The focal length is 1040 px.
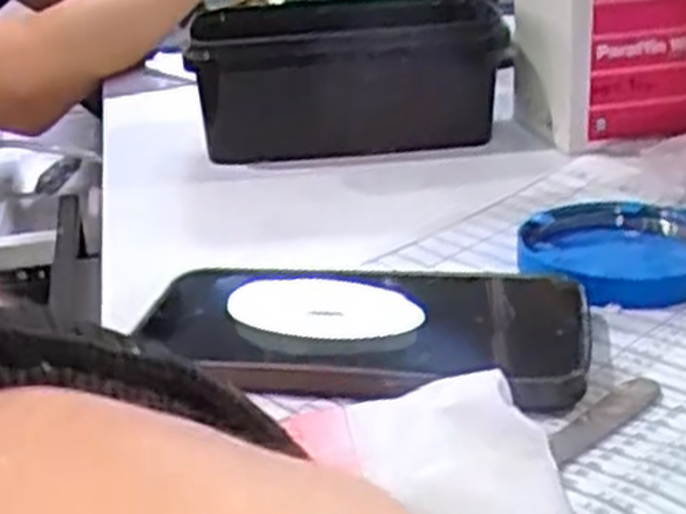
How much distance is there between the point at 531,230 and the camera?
454mm

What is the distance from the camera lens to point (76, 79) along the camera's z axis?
0.87 m

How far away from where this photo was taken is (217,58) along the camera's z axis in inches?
22.61

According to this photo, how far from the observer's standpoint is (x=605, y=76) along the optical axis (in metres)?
0.57

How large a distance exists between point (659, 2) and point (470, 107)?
0.11 metres

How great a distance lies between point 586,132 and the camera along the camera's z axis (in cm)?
57.2

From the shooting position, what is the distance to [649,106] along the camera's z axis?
57.7 centimetres

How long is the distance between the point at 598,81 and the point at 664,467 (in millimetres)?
310

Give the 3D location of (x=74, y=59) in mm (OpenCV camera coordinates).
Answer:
(-225, -166, 850)

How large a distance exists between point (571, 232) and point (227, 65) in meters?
0.22

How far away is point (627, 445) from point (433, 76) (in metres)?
0.32

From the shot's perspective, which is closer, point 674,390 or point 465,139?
point 674,390

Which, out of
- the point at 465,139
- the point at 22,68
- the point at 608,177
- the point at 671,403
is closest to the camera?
the point at 671,403

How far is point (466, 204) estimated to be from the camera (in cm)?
51.8

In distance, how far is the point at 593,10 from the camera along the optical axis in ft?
1.79

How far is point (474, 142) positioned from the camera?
60.5 cm

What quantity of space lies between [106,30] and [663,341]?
63.6 cm

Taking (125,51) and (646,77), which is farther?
(125,51)

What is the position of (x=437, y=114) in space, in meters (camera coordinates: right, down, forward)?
(0.054, -0.082, 0.600)

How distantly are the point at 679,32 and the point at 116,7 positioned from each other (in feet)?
1.60

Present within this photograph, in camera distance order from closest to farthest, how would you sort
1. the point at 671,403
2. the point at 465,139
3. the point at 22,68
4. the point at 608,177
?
the point at 671,403 → the point at 608,177 → the point at 465,139 → the point at 22,68

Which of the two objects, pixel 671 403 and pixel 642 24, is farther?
pixel 642 24

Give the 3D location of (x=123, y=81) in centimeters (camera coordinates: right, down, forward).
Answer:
(-17.0, -13.5, 78.4)
